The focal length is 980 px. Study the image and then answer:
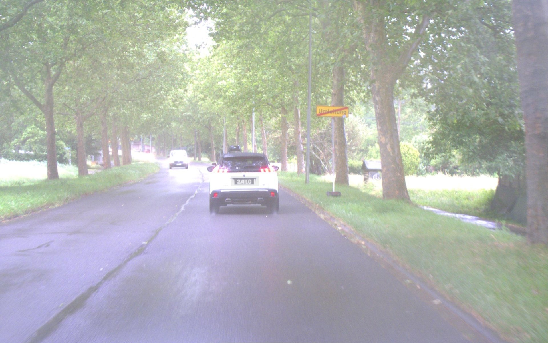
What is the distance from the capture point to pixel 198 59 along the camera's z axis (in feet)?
211

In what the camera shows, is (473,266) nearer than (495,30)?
Yes

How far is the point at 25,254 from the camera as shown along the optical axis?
15.1m

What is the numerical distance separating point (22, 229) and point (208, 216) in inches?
211

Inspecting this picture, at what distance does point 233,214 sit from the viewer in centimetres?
2413

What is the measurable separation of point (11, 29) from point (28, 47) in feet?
16.1

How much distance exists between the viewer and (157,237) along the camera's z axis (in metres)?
18.0

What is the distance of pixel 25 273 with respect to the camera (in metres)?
12.5

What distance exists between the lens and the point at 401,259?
529 inches

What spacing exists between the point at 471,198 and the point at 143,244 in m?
37.5

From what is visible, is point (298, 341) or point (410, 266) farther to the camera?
point (410, 266)

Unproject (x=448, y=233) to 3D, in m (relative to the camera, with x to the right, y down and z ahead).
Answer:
(2.92, 1.08, 16.24)

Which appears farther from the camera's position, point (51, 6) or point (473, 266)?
point (51, 6)

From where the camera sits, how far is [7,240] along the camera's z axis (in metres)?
17.5

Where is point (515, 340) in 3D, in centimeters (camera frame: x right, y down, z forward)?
(193, 136, 778)

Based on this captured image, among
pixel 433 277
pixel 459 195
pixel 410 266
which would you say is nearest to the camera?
pixel 433 277

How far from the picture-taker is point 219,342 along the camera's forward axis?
7976mm

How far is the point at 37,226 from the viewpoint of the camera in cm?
2069

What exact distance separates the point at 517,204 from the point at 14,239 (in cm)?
2714

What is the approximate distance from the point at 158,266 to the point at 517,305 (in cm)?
582

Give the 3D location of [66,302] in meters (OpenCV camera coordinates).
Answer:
(-2.11, 1.37, 10.05)

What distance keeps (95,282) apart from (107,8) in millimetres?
32324

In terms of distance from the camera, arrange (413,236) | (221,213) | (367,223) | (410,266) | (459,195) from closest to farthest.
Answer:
(410,266)
(413,236)
(367,223)
(221,213)
(459,195)
